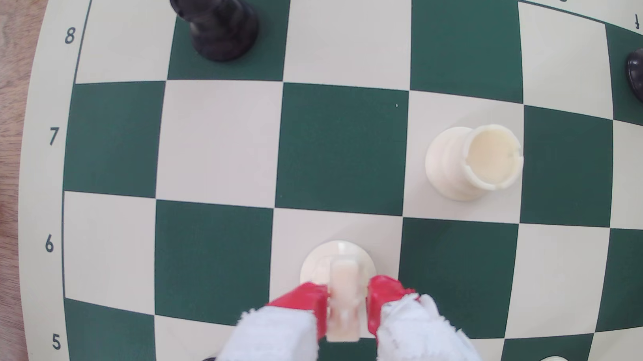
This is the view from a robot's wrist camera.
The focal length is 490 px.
What's the distance to point <536, 147> from the camera position?
13.9 cm

Camera distance of point <630, 183>?
13.7 cm

Say whether point <232, 125> is located less than 7 cm from the camera that shot this. Yes or no?
no

